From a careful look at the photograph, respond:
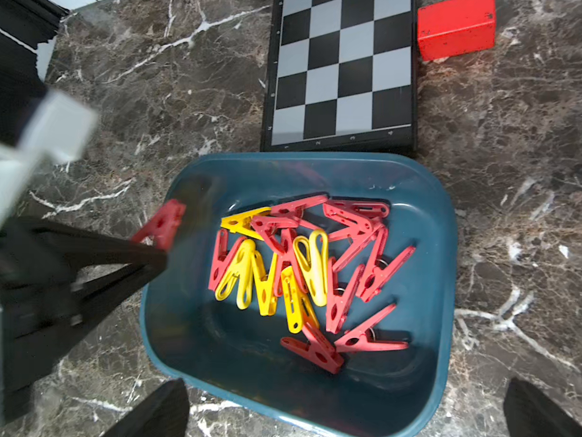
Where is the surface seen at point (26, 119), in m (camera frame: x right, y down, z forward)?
(-0.111, -0.040, 0.158)

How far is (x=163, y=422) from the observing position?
0.089 metres

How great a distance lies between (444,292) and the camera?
6.65 inches

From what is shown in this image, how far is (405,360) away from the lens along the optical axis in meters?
0.231

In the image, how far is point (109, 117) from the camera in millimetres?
498

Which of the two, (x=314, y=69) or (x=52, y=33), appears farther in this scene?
(x=52, y=33)

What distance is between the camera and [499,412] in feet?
0.648

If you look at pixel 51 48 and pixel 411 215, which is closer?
pixel 411 215

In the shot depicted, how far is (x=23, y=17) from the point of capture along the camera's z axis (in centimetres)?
65.2

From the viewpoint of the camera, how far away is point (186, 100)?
16.56 inches

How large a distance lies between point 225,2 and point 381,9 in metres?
0.237

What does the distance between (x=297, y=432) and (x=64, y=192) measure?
0.451 metres

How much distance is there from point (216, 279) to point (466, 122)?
264 mm

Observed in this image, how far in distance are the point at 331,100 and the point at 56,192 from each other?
450 millimetres

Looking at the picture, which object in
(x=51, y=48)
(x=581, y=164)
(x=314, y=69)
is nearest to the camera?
(x=581, y=164)

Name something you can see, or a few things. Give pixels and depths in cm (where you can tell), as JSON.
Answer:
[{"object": "red block", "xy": [454, 24], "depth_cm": 23.0}, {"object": "checkered board", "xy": [342, 31], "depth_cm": 28.3}, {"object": "teal storage box", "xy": [386, 411]}]

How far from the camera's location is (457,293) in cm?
22.4

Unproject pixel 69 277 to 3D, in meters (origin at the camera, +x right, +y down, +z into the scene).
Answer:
(-0.104, 0.026, 0.175)
